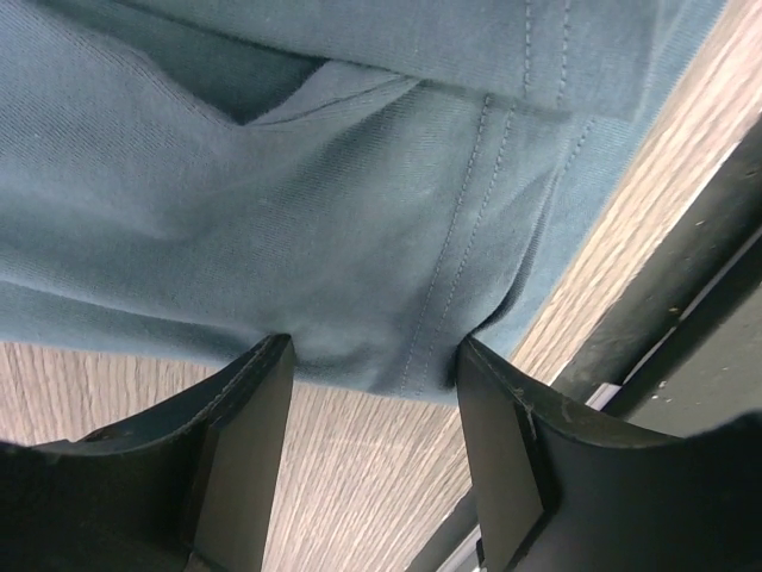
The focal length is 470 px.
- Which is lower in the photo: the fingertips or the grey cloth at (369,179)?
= the fingertips
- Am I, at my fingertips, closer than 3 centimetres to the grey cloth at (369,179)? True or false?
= false
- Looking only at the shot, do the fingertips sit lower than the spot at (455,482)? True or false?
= false
